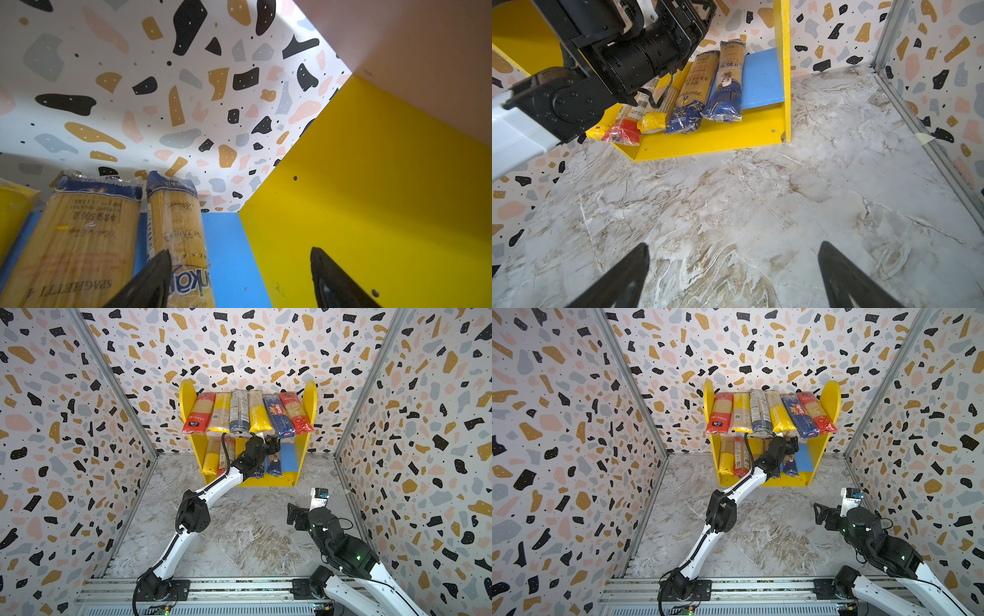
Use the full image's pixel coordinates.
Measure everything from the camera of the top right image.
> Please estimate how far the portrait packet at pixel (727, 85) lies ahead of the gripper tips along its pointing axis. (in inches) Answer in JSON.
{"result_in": 12.8}
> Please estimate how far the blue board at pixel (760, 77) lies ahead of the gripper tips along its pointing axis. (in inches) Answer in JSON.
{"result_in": 15.0}
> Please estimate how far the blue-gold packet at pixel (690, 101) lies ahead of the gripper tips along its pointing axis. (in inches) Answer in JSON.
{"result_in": 12.7}
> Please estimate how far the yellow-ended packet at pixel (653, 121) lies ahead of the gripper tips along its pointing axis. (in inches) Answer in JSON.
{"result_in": 11.9}
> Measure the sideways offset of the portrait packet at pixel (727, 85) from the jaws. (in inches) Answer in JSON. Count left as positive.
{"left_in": 0.3}
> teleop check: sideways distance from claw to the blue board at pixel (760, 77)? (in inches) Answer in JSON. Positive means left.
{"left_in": -2.7}
